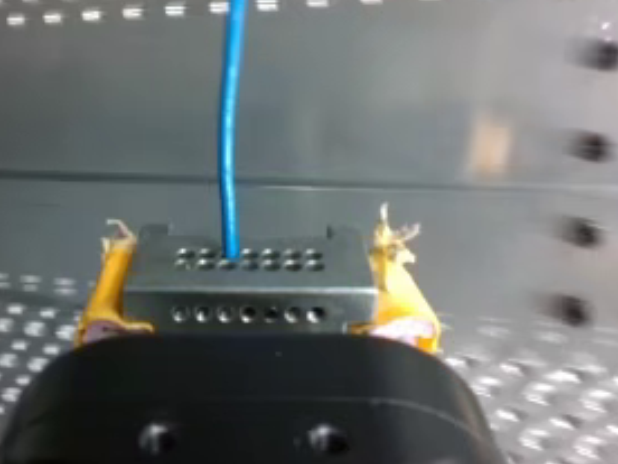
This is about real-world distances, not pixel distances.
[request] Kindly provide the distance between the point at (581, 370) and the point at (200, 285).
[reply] 198 millimetres.
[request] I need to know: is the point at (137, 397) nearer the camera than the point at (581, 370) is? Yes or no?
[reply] Yes.
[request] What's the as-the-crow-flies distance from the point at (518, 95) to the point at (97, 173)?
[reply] 180 millimetres.
